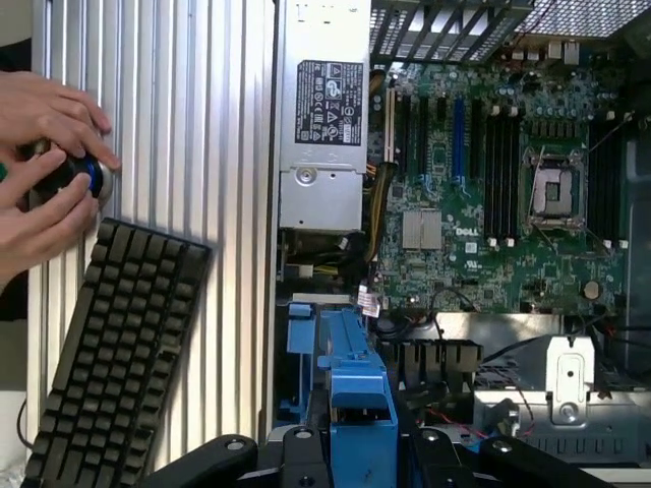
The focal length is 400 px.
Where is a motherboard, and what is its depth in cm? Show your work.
Position in the image: (505, 214)
Opposite edges: (496, 312), (500, 66)
Size in the image = √((500 - 496)² + (312 - 66)²) = 246 px
True size ≈ 28.7 cm
Depth = focal length · true size / size in the image = 400 · 28.7 / 246 = 46.7 cm
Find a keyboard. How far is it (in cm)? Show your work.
Position in the image: (143, 279)
Opposite edges: (62, 350), (169, 383)
Size in the image = √((169 - 62)² + (383 - 350)²) = 112 px
True size ≈ 12.1 cm
Depth = focal length · true size / size in the image = 400 · 12.1 / 112 = 43.2 cm
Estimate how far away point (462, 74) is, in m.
0.46
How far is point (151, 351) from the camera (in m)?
0.43
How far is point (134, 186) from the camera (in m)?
0.47
